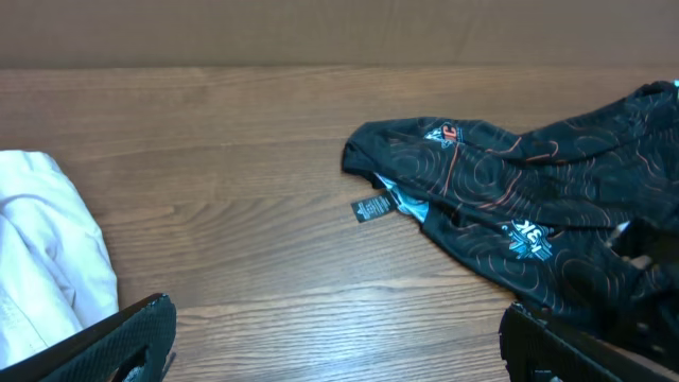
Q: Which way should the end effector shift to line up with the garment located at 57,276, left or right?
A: Relative to the end effector, the garment located at 57,276 falls on the left.
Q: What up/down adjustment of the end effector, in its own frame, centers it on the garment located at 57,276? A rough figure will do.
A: The gripper's vertical error to the garment located at 57,276, expressed in its own frame, is 13 centimetres down.
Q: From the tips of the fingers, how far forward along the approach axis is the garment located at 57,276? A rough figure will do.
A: The axial distance from the jaws to the garment located at 57,276 is 17 centimetres.
